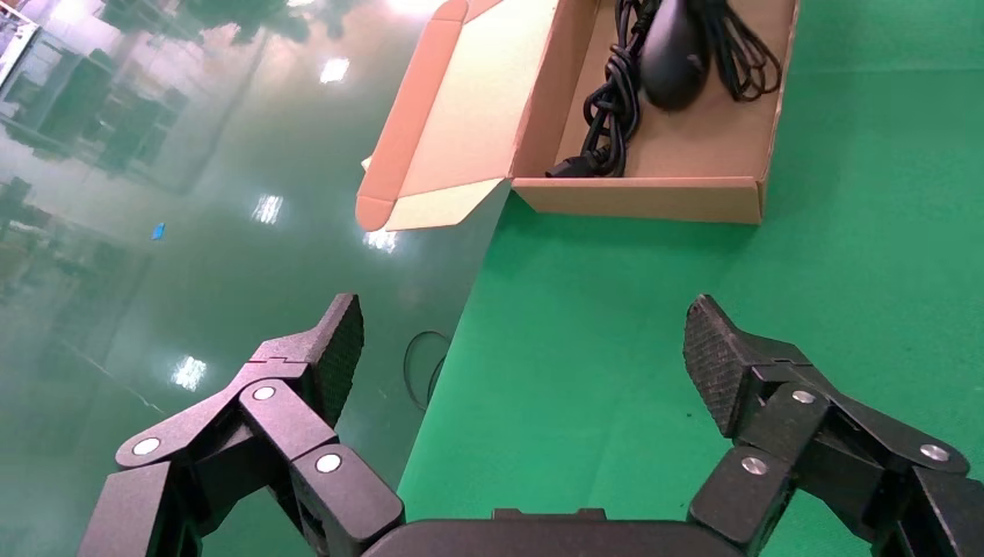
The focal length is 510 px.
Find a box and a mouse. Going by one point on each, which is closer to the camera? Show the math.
Box: at (486, 124), depth ~ 49.4 cm
Mouse: at (674, 58), depth ~ 38.1 cm
Compare the depths: 38.1 < 49.4
Closer: mouse
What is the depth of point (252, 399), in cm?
10.3
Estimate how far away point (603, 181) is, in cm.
36.3
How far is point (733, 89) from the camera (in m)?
0.38
